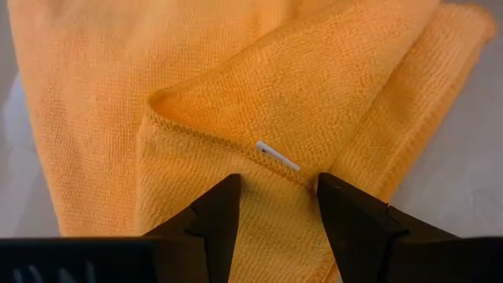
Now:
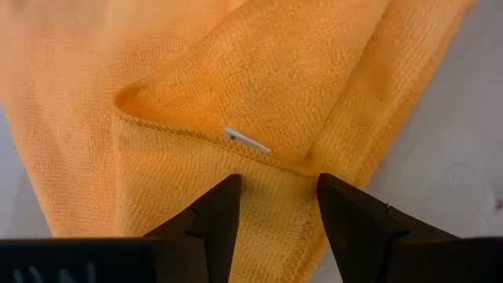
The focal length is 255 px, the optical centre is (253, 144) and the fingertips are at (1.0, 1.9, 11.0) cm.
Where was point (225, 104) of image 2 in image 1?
[253, 115]
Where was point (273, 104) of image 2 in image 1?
[300, 119]
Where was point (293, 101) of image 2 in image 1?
[321, 118]
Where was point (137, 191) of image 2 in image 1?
[161, 200]
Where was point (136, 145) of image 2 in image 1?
[163, 151]
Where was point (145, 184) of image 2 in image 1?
[168, 193]
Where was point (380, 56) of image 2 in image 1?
[402, 82]
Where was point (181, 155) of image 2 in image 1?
[209, 165]
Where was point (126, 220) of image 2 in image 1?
[147, 228]
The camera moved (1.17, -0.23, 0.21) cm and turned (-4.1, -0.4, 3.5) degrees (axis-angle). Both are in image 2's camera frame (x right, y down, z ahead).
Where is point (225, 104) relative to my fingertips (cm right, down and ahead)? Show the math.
In image 1: (253, 115)
Lens distortion: small
Corrected for the turn = (253, 115) rotated by (4.1, 0.4, -3.5) degrees = (252, 96)
Parallax in x = 252 - 225 = 27 px
Pixels from centre = 252 - 253 = -1 px
Depth = (focal length · move right - pixels from centre · move ahead) / parallax = (255 · 1.17 - (-1) · 0.21) / 27 = (298.35 - (-0.21)) / 27 = 298.56 / 27 = 11.1 cm
Right of the camera = (x - centre x) · depth / focal length = (225 - 253) · 11.1 / 255 = -1.2 cm
Down from the camera = (y - centre y) · depth / focal length = (104 - 144) · 11.1 / 255 = -1.7 cm
Offset = (right, down, depth) - fingertips = (-1.2, -1.7, 11.1) - (1.0, 1.9, 11.0) = (-2.2, -3.6, 0.1) cm
Is that point where the fingertips would close? no
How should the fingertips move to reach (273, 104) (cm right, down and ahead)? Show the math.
In image 1: (300, 119)
Lens distortion: small
Corrected for the turn = (300, 119) rotated by (4.1, 0.4, -3.5) degrees = (300, 97)
Parallax in x = 300 - 273 = 27 px
Pixels from centre = 300 - 253 = 47 px
Depth = (focal length · move right - pixels from centre · move ahead) / parallax = (255 · 1.17 - 47 · 0.21) / 27 = (298.35 - 9.87) / 27 = 288.48 / 27 = 10.7 cm
Right of the camera = (x - centre x) · depth / focal length = (273 - 253) · 10.7 / 255 = 0.8 cm
Down from the camera = (y - centre y) · depth / focal length = (104 - 144) · 10.7 / 255 = -1.7 cm
Offset = (right, down, depth) - fingertips = (0.8, -1.7, 10.7) - (1.0, 1.9, 11.0) = (-0.2, -3.6, -0.3) cm
Is that point where the fingertips would close? no
